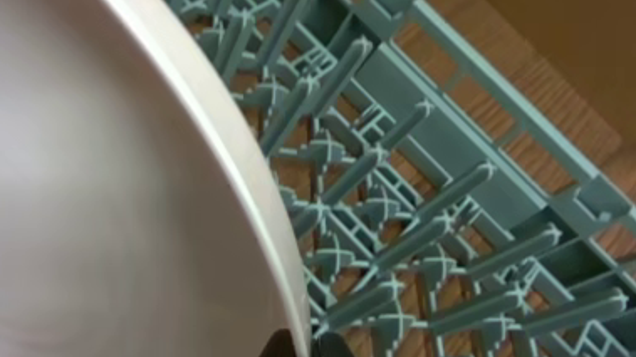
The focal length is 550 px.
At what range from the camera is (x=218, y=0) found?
0.374 m

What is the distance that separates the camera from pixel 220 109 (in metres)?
0.067

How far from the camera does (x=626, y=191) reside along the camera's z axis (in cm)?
49.9

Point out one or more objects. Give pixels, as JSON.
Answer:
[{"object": "grey dish rack", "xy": [531, 280]}]

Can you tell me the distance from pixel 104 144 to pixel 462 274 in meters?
0.308

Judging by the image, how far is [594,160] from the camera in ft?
1.649

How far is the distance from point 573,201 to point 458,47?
124mm

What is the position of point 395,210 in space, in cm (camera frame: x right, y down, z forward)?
(4.9, 2.0, 34.9)

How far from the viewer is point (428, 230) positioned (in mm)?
324

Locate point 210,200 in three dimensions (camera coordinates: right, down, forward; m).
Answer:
(-0.017, 0.003, 0.087)

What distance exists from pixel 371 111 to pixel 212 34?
12.4 cm

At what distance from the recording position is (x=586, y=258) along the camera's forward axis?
36.8cm

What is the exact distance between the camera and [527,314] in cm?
36.9

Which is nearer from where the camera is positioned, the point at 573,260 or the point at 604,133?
the point at 573,260

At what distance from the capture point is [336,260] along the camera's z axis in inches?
12.58

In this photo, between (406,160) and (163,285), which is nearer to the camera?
(163,285)

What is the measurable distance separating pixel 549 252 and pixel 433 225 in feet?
0.370

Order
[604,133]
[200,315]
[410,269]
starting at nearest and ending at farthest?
1. [200,315]
2. [410,269]
3. [604,133]
